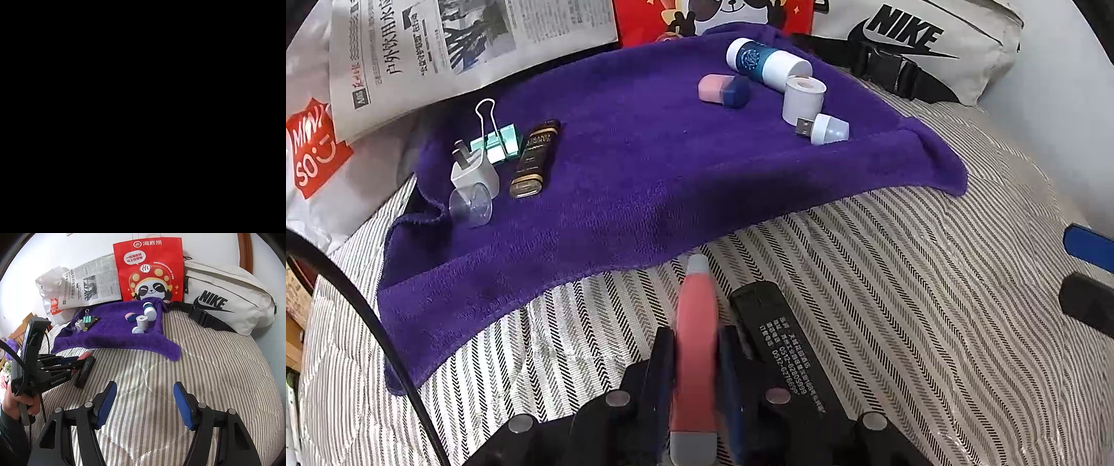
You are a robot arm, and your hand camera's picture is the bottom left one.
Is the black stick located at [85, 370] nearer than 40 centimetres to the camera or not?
Yes
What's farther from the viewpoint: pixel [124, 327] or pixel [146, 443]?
Pixel [124, 327]
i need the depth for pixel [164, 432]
12.4 centimetres
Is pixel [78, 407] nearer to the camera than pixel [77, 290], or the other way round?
Pixel [78, 407]
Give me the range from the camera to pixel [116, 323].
32.5 centimetres
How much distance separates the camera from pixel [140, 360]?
21.8 centimetres
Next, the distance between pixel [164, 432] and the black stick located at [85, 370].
18.6 centimetres
